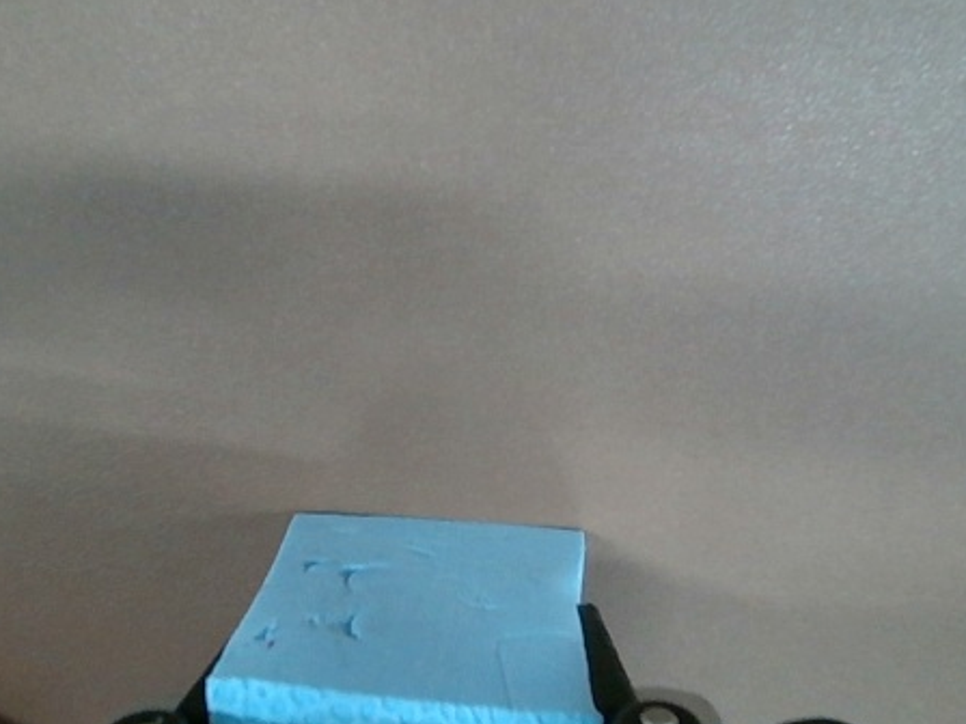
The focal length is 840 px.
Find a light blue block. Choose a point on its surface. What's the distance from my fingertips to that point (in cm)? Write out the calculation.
Where the fingertips would meet: at (422, 643), depth: about 16.4 cm
Light blue block: at (402, 701), depth: about 11.2 cm
Ahead = object depth - fingertip depth = 11.2 - 16.4 = -5.2 cm
Right of the fingertips: about 0.1 cm
Down from the fingertips: about -1.1 cm
Straight-line distance = sqrt(ahead^2 + right^2 + down^2) = sqrt((-5.2)^2 + 0.1^2 + (-1.1)^2) = 5.3 cm
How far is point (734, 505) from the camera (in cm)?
16.9
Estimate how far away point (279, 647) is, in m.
0.123
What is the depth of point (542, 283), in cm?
16.2
